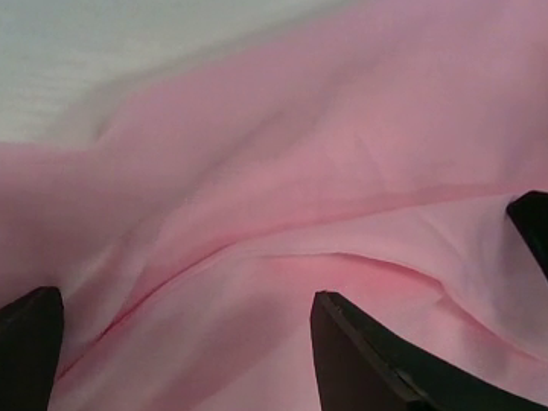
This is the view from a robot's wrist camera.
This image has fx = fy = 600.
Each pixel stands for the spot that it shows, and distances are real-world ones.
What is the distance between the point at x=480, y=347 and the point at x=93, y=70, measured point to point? Around 18.8 cm.
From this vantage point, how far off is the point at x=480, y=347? Around 24.8 cm.
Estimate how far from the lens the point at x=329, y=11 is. Around 19.0 cm.
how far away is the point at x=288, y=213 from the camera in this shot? Around 18.5 cm.
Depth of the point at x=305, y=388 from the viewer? Around 19.4 cm.
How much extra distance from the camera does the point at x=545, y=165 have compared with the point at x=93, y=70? Around 11.5 cm.
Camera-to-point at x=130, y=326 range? Around 15.8 cm.
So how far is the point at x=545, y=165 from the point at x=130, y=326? Around 19.0 cm.
